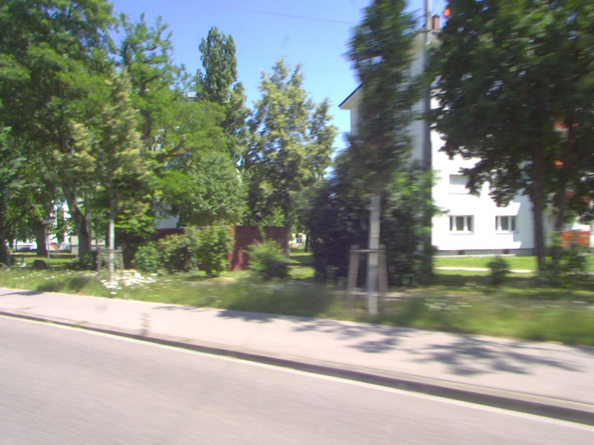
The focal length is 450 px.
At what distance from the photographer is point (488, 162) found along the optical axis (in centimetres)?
1717

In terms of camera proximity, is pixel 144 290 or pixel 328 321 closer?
pixel 328 321

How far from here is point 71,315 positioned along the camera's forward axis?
31.1ft

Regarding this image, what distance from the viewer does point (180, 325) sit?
8041mm

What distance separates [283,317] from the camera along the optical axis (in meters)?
8.53

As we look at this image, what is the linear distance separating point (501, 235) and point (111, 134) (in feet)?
84.9

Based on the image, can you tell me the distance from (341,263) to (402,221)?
2188 mm

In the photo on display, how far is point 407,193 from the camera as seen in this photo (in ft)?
40.1

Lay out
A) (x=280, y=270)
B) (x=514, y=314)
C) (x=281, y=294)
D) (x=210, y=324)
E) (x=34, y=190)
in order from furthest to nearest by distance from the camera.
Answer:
(x=34, y=190) > (x=280, y=270) > (x=281, y=294) > (x=210, y=324) > (x=514, y=314)

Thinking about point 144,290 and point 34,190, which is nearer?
point 144,290

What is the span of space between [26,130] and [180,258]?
12.8 m

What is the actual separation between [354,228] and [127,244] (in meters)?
14.7

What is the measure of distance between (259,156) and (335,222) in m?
11.8

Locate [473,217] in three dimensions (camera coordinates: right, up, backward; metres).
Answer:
(12.11, 0.37, -29.93)

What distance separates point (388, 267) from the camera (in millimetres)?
12395

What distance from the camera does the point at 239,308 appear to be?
9.61 metres

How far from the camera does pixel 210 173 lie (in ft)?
117

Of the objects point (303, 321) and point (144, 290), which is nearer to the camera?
point (303, 321)

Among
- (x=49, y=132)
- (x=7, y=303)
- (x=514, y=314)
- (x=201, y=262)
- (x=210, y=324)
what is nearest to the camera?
(x=514, y=314)

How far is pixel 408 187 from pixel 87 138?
9300 millimetres

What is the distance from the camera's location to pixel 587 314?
6.69 meters

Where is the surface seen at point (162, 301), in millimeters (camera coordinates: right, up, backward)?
(-3290, -1881, -11188)

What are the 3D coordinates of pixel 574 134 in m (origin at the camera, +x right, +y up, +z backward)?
(8.99, 2.76, -14.03)
